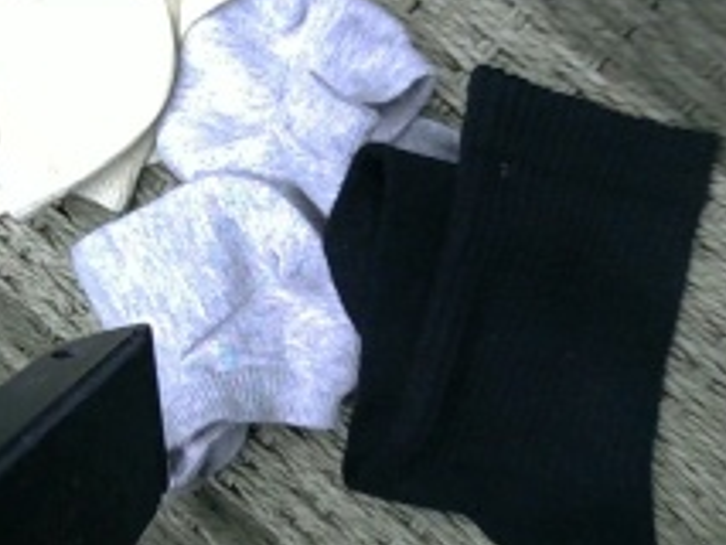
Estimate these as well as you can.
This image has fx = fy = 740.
Prompt: What is the distance between point x=594, y=447 and the black sock located at x=540, y=342, measured point to point?
Response: 3.3 cm

Prompt: what is distance of the black sock located at x=540, y=342 to the camera
Response: 18.2 cm

Prompt: How much distance separates the camera from point x=523, y=134?
Response: 16.9 cm

Prompt: What's the distance from my viewpoint to point x=28, y=107?
Response: 22.5 cm

Prompt: Estimate the distance that separates point x=628, y=73 and point x=28, y=107.
Response: 16.9 cm

Prompt: How long would a straight line from point x=523, y=134 to point x=444, y=400 be?
Response: 6.5 cm

